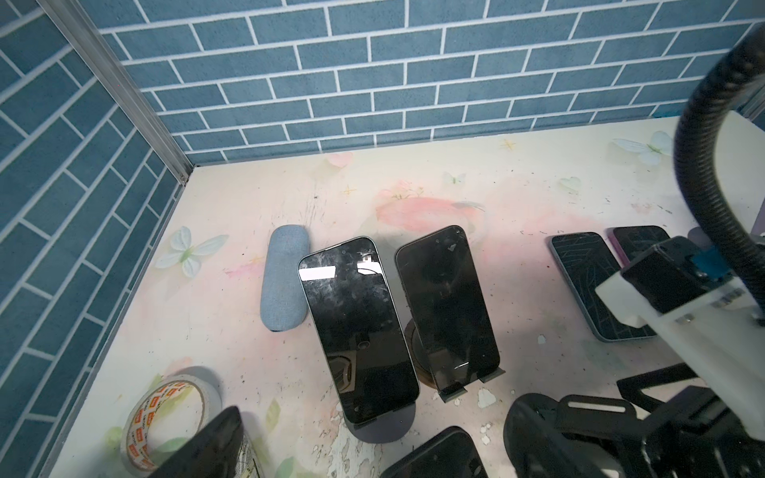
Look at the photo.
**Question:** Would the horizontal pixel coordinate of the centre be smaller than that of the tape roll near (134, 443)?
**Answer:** No

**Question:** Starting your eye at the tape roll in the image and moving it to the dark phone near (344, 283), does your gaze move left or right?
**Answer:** Right

